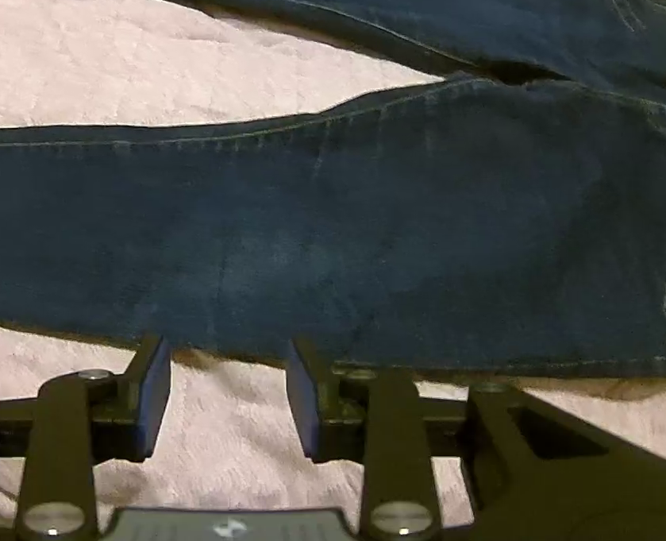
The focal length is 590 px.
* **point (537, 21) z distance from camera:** 0.488 meters
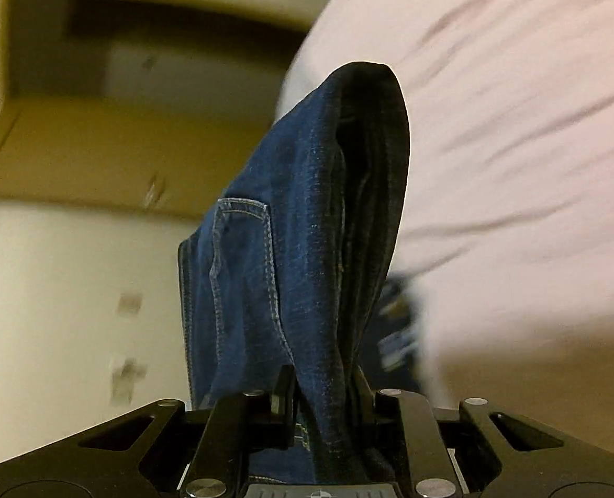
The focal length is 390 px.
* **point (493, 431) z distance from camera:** 0.068 meters
